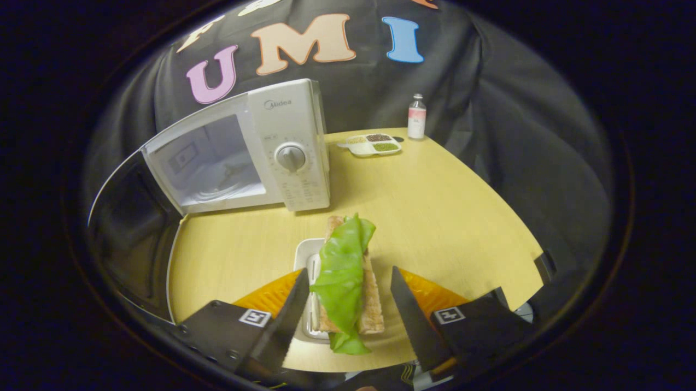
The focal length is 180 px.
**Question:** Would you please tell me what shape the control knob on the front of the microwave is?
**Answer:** The control knob is round.

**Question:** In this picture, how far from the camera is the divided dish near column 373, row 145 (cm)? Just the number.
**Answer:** 49.7

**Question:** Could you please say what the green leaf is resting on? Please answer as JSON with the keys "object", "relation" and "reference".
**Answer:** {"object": "green leaf", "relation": "on", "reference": "bread"}

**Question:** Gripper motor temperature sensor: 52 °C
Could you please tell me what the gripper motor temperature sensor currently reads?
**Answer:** The gripper motor temperature sensor reads 52 °C.

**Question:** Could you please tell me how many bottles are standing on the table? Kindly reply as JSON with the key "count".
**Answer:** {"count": 1}

